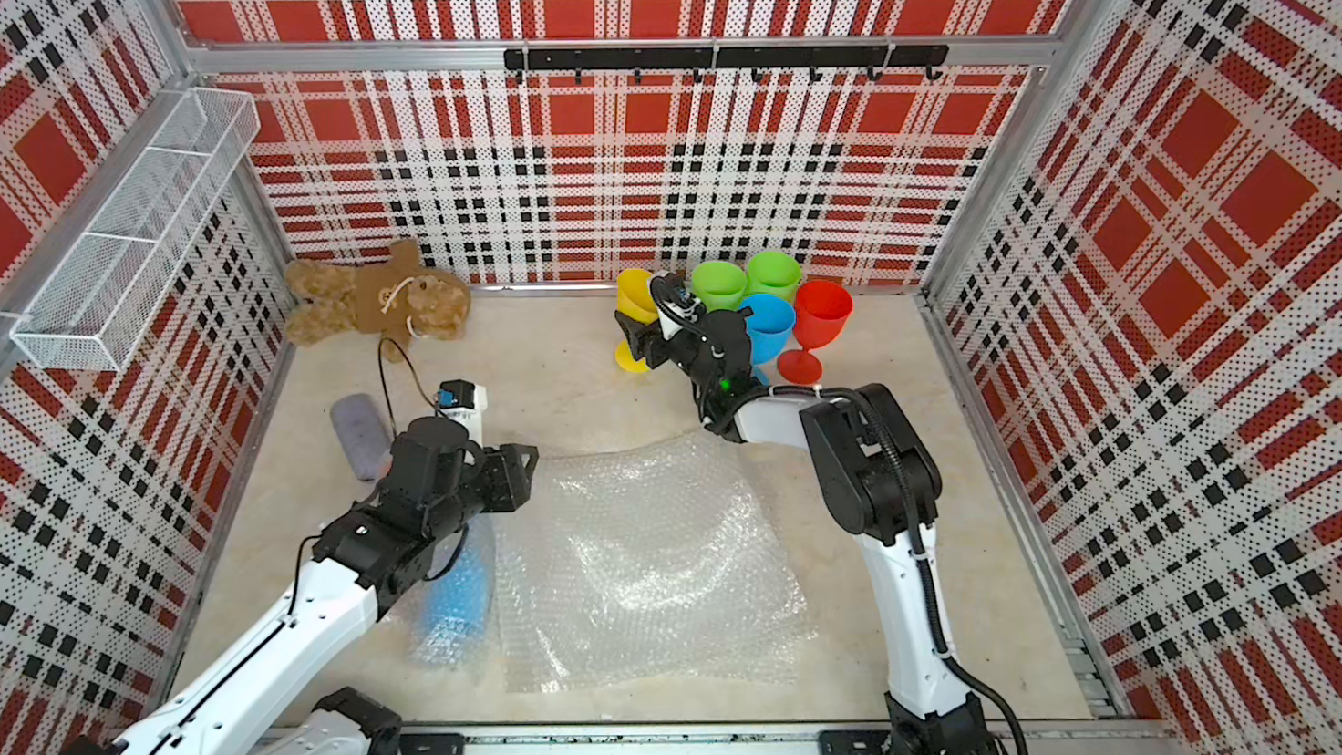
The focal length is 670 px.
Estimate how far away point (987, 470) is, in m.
1.01
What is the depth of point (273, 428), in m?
1.05
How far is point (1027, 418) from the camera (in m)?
1.02
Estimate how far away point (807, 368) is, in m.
1.12
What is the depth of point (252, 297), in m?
1.12
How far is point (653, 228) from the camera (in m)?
1.21
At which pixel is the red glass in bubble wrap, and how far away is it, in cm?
(821, 315), 98.0 cm
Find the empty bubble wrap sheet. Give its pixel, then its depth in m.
(660, 563), 0.869 m
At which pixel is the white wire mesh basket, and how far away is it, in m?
(79, 312), 0.697 m
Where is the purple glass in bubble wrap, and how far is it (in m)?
(356, 414), 1.043 m
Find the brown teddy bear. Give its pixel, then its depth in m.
(397, 301), 1.113 m
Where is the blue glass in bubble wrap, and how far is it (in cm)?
(454, 606), 78.7 cm
